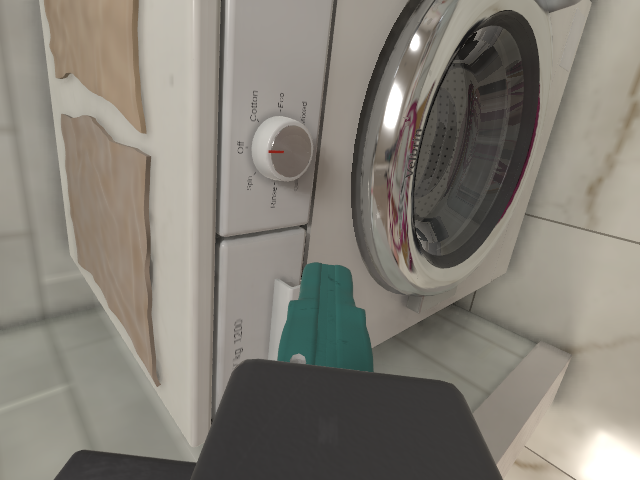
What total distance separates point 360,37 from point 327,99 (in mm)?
66

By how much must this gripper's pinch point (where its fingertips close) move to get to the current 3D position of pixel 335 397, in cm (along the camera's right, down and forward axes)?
(-0.1, 0.0, -12.4)

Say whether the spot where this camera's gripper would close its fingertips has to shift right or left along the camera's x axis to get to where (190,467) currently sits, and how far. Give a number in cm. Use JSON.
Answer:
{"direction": "left", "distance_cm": 2.3}

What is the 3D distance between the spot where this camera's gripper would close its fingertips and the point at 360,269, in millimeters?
292

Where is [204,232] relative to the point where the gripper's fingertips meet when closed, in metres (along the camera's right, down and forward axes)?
(-0.094, -0.025, 0.117)

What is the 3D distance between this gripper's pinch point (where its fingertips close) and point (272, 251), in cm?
17.7

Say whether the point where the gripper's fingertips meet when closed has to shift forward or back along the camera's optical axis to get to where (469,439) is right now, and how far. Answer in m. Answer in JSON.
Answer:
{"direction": "back", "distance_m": 0.128}

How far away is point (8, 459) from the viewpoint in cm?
47.4

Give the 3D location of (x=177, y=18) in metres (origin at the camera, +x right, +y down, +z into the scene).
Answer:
(-0.097, -0.150, 0.244)

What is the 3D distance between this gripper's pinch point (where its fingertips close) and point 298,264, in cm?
20.2

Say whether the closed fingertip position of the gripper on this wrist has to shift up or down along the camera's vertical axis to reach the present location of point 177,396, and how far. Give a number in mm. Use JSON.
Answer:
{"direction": "down", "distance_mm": 138}

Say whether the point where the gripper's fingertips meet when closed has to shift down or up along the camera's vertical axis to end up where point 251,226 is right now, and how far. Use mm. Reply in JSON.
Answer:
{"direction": "up", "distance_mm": 31}

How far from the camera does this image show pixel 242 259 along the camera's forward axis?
0.316m

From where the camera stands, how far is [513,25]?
0.462 meters

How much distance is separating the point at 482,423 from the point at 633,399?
1.423ft

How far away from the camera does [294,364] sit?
48 mm

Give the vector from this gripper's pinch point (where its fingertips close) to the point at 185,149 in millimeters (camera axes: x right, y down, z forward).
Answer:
(-102, -85, 97)

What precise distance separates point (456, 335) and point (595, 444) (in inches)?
15.55

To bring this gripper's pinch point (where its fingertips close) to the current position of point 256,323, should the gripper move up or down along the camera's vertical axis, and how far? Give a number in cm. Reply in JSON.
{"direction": "down", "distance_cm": 6.3}

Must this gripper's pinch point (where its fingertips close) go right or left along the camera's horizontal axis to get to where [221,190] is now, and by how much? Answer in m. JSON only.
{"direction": "left", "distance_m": 0.081}
